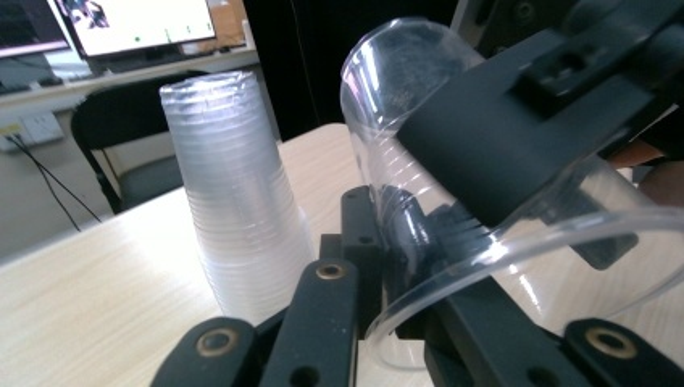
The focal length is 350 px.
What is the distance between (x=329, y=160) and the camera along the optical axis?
1.802 feet

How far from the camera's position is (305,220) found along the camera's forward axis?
8.95 inches

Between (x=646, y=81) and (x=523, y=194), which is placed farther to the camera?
(x=646, y=81)

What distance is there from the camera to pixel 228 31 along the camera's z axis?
5.996 feet

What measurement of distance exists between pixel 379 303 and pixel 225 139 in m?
0.130

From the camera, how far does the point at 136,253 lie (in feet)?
1.274

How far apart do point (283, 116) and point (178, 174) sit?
521mm

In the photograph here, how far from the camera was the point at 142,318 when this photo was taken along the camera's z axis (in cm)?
29.8

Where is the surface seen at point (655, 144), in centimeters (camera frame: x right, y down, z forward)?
(11.5, -1.8, 12.7)

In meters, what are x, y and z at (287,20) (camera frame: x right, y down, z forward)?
(-0.194, -0.621, 1.246)

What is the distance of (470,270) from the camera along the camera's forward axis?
0.204 ft

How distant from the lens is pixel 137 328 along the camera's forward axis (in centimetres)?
28.9

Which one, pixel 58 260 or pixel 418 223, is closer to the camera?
pixel 418 223

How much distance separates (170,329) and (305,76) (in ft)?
3.926

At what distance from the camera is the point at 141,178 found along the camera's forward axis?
1.218 m

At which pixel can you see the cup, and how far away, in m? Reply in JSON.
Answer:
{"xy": [452, 265], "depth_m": 0.066}

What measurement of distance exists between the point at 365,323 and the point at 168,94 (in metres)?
0.153

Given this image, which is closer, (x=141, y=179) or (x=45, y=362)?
(x=45, y=362)
